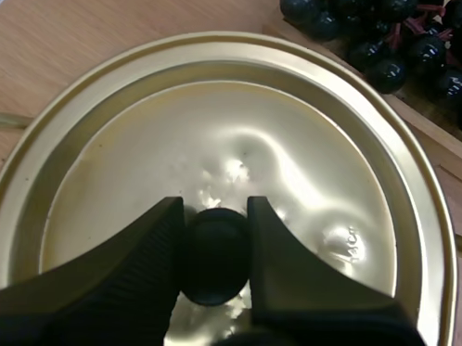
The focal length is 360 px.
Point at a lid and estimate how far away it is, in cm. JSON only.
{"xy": [213, 119], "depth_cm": 13.9}
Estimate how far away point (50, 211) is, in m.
0.14
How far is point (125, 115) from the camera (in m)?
0.14
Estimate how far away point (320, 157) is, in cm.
13.9
